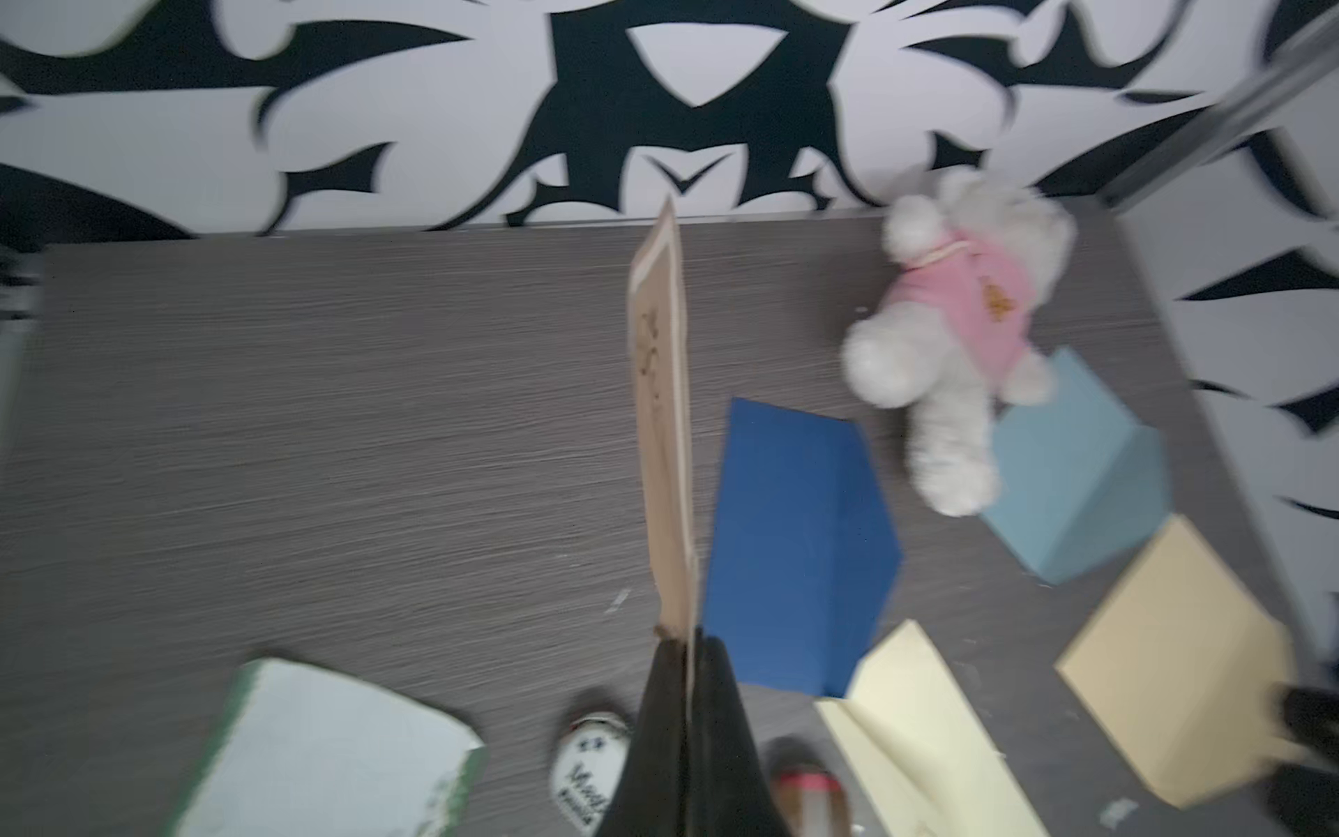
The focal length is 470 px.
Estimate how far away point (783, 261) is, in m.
0.500
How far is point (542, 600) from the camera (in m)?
0.365
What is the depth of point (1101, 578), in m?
0.449
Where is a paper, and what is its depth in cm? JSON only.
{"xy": [1085, 501], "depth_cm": 47.0}
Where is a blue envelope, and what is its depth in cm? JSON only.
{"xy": [806, 556], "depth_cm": 40.7}
